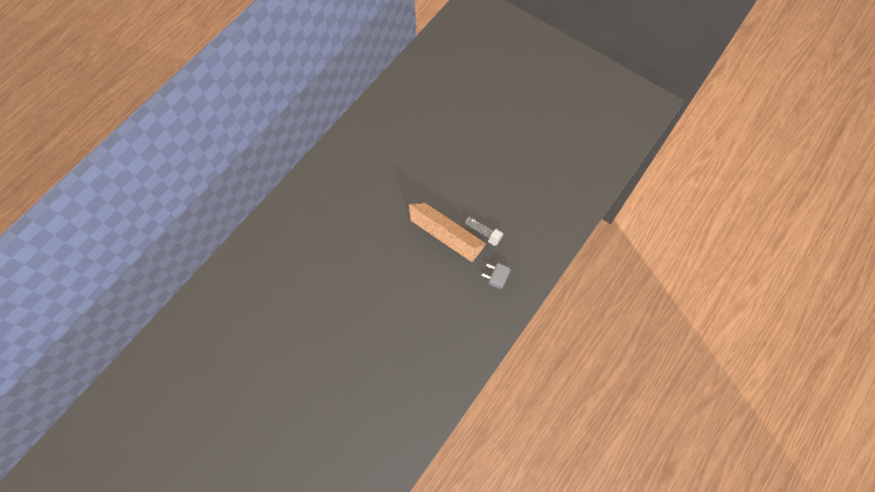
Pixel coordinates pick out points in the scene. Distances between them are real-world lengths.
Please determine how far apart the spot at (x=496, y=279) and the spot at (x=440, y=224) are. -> 13.0 cm
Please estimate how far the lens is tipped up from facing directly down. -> 21°
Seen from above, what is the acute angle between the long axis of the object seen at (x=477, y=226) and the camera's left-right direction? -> 34°
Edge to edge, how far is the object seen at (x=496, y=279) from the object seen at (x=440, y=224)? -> 2.3 cm
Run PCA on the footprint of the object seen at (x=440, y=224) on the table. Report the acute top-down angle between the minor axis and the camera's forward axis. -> 36°
